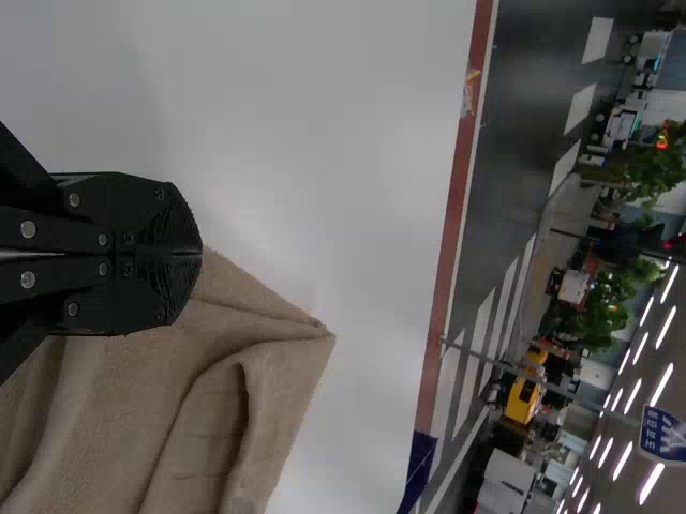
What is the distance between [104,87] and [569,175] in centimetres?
835.7

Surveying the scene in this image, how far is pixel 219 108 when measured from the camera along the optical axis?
24.6 cm

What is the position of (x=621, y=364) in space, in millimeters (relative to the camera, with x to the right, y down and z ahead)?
(6710, 2696, 10031)

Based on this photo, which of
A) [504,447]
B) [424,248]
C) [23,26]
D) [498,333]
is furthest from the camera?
[504,447]

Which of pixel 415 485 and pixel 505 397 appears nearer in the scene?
pixel 415 485

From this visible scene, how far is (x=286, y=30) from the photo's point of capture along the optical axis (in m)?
0.27

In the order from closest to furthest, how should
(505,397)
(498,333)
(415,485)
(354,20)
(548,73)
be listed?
(354,20) < (415,485) < (548,73) < (498,333) < (505,397)

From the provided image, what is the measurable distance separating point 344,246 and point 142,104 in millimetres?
230

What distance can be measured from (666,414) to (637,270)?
9946 millimetres

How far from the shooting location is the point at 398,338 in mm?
588

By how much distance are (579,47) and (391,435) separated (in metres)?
5.77

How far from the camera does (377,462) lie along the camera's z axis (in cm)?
67.8

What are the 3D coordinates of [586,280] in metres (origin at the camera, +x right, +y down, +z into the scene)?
(4.859, 0.541, 8.306)

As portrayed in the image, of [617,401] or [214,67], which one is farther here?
[617,401]

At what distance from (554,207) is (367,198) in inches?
270.43

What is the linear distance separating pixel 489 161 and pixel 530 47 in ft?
3.27

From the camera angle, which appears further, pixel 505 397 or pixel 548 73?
pixel 505 397

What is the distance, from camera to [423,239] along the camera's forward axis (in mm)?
552

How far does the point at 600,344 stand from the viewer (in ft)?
31.40

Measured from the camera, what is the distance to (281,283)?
13.45 inches

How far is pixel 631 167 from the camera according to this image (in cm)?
770.1

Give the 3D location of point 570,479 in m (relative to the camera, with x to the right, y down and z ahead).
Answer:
(4.606, 4.574, 8.399)

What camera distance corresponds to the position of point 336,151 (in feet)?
1.14
